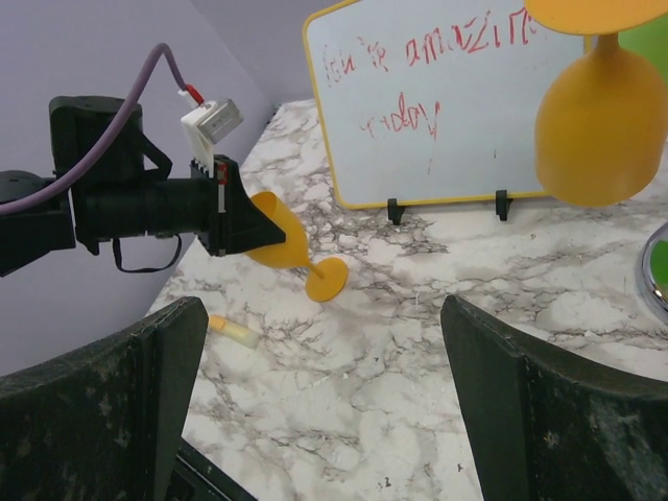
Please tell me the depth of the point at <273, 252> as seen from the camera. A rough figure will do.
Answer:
50 centimeters.
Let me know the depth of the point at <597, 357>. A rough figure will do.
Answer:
40 centimeters.
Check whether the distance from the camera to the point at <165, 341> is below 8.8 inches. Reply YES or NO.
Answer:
YES.
